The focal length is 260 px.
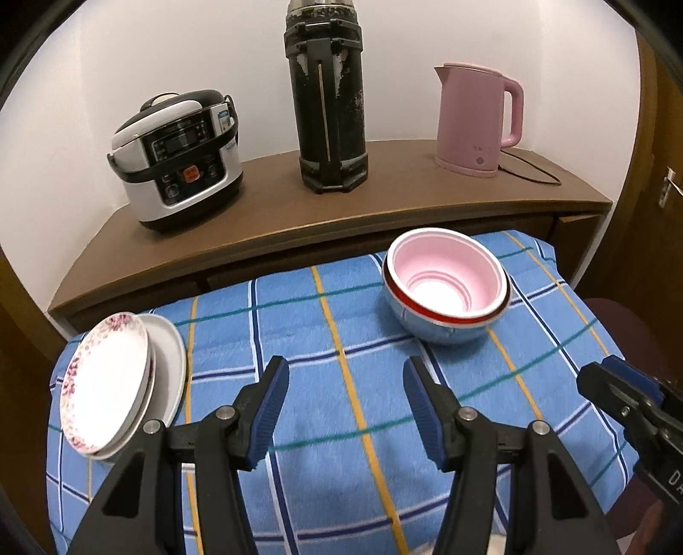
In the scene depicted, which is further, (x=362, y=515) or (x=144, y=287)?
(x=144, y=287)

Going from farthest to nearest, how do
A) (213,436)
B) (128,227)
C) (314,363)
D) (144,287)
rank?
(128,227), (144,287), (314,363), (213,436)

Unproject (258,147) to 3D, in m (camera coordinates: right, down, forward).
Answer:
(-0.219, -0.371, 0.569)

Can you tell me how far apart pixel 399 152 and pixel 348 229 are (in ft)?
1.137

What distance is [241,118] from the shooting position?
0.501 meters

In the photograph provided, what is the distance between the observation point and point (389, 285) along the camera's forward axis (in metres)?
0.221

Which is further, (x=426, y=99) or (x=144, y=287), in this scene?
(x=426, y=99)

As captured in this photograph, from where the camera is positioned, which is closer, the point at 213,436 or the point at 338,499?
the point at 213,436

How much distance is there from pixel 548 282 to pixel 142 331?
0.514 metres

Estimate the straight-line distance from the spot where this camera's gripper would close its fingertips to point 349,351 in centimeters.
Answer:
11.8

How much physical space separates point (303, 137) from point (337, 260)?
0.657 ft

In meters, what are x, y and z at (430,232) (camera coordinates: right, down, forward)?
(0.093, -0.066, 0.266)

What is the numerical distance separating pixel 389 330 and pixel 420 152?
19.29 inches

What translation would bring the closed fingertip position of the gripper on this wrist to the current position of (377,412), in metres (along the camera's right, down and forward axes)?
(0.028, 0.065, 0.073)

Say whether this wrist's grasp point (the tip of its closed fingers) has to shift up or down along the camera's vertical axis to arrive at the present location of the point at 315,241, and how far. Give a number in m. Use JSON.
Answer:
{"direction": "up", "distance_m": 0.103}

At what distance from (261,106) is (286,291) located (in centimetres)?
50.8

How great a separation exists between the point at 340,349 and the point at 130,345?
0.824ft

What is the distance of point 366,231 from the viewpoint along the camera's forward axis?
34.6 cm

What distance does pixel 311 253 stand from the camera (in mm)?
352

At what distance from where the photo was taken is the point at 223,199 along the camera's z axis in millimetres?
370

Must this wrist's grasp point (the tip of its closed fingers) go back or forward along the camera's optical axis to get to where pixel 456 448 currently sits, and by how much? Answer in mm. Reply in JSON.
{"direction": "back", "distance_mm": 68}

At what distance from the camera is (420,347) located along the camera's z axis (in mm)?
245

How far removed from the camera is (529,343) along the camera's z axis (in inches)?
9.19

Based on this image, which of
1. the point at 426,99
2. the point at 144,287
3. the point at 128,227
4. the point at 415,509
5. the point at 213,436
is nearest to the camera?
the point at 213,436

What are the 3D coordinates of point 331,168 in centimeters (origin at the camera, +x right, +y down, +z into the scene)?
(-1.8, -18.3, 35.5)

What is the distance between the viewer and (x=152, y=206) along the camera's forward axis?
29.5 centimetres

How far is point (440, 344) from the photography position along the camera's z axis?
246 mm
